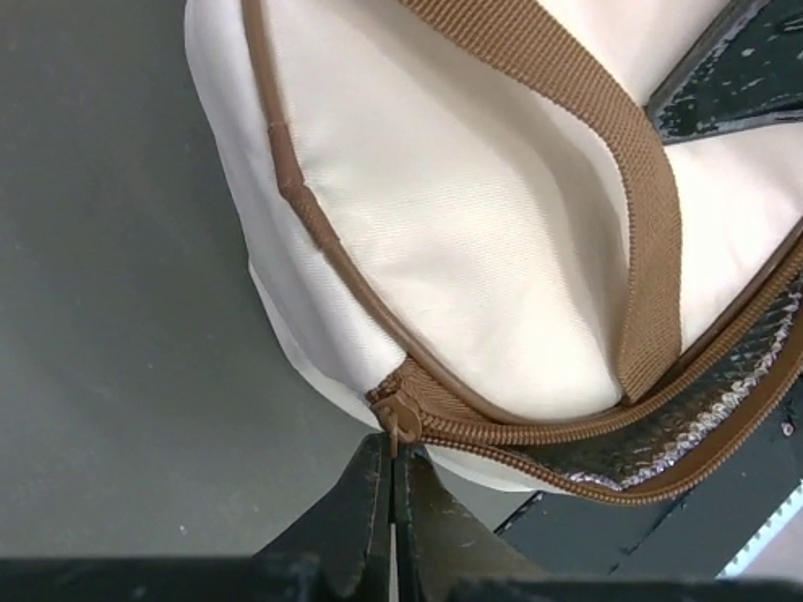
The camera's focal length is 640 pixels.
Question: Determine how far the end effector tips are from the bag near 566,302.
Answer: 0.054 m

Question: how far to the brown strap near 490,18 from the fingertips
Answer: 0.093 m

